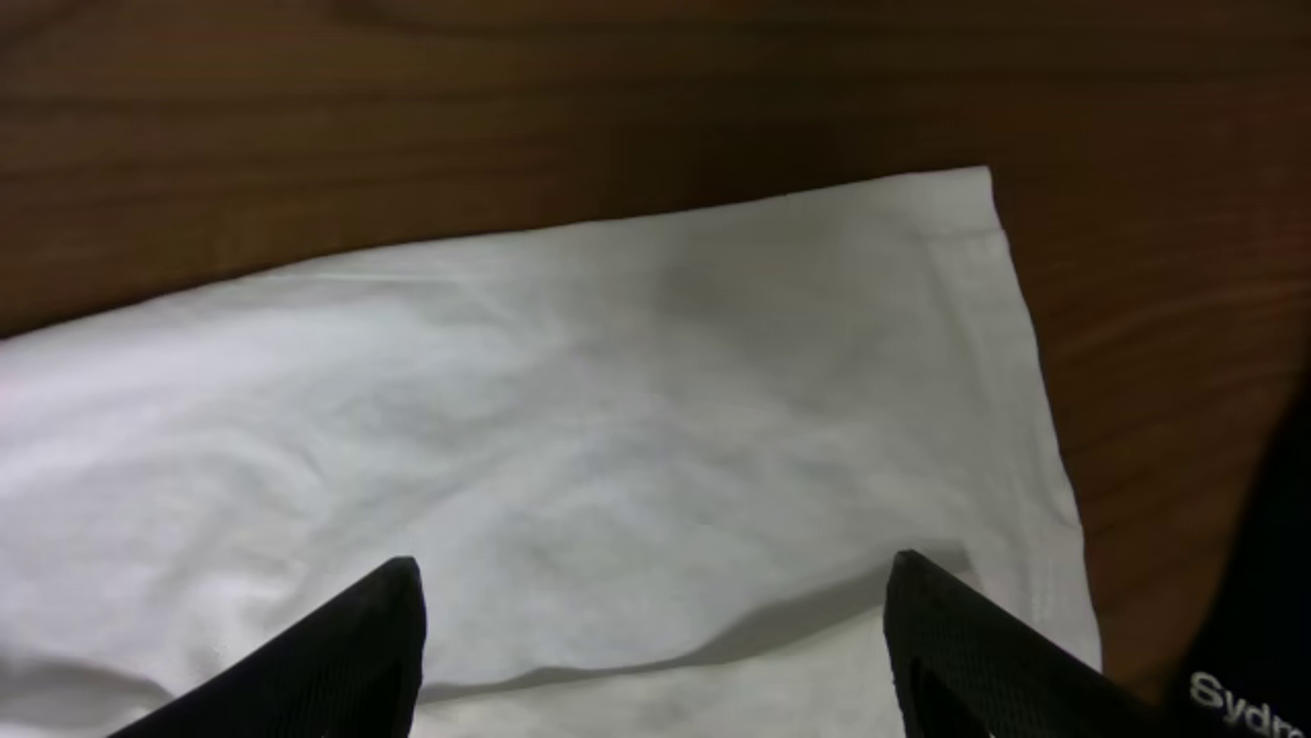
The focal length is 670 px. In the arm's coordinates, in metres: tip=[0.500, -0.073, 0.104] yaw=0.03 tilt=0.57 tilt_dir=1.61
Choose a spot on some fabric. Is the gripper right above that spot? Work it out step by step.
Fabric: pixel (656, 624)
Where the gripper would land: (651, 532)
Offset right in the image ≈ 0.002 m
Offset up in the image ≈ -0.027 m
Image right, in the arm's axes = (cos(yaw), sin(yaw)) = (cos(0.03), sin(0.03)) = (1.000, 0.030)
Image up, in the arm's axes = (-sin(yaw), cos(yaw)) = (-0.030, 1.000)
Move = offset right * image right + offset up * image up = 0.002 * (1.000, 0.030) + (-0.027) * (-0.030, 1.000) = (0.003, -0.027) m
Target = tip + move = (0.500, -0.073) + (0.003, -0.027) = (0.503, -0.100) m
Distance to move = sqrt(0.003^2 + (-0.027)^2) = 0.027 m
Lined up (within 0.02 m)? 0.027 >= 0.02, so no
